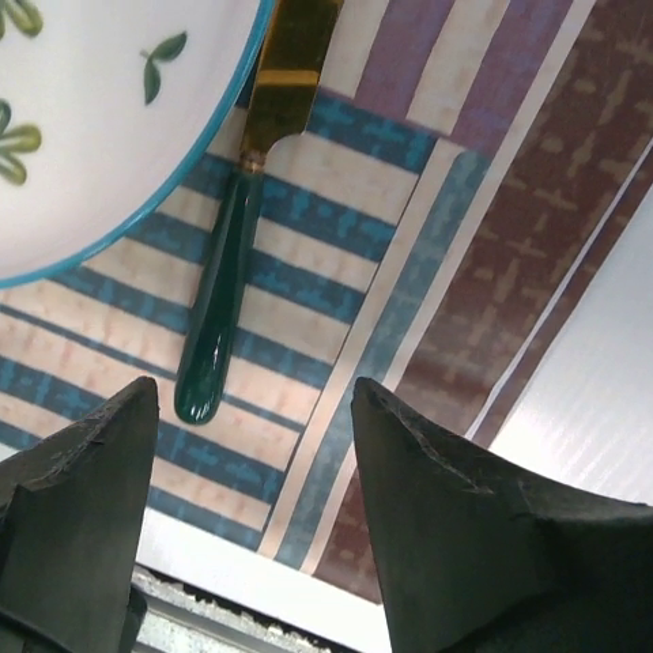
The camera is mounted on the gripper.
how much further does the gripper need to advance to be level with the gold knife at column 302, row 23
Report lengths in centimetres. No need to be exact. Answer in a sentence.
It's 6cm.
